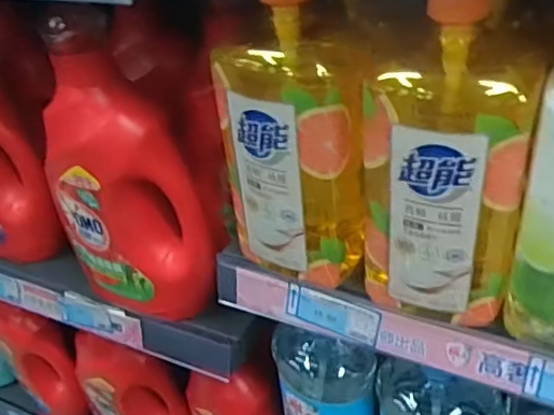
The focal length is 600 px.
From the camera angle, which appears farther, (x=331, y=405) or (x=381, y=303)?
(x=331, y=405)

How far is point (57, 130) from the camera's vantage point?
1.873ft

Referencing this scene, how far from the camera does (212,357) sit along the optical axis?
0.65m

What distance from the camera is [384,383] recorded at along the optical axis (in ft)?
1.98

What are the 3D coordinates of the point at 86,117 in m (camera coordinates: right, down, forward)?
(-0.172, -0.081, 0.550)

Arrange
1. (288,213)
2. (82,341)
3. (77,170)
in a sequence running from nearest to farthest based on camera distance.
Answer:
(288,213)
(77,170)
(82,341)

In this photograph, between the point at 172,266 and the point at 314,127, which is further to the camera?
the point at 172,266

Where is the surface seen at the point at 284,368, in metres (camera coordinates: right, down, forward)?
(0.008, 0.178, 0.661)

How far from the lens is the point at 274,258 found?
0.51 m

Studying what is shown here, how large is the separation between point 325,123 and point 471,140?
9.8cm

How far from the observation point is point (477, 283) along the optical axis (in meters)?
0.44

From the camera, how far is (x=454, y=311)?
44.5cm

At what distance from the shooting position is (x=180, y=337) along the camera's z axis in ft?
2.14

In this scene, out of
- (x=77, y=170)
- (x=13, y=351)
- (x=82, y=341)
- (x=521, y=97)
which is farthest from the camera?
(x=13, y=351)

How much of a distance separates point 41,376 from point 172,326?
42.8 cm

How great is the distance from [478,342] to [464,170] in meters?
0.16

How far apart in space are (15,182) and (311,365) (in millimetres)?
413

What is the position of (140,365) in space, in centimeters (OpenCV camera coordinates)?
(-19.0, 22.0, 83.5)

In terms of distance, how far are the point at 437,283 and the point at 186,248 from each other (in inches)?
11.19

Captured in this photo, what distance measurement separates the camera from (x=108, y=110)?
54.9 cm

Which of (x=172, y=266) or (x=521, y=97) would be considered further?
(x=172, y=266)

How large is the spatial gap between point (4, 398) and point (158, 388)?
15.06 inches

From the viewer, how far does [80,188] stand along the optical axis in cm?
58.0
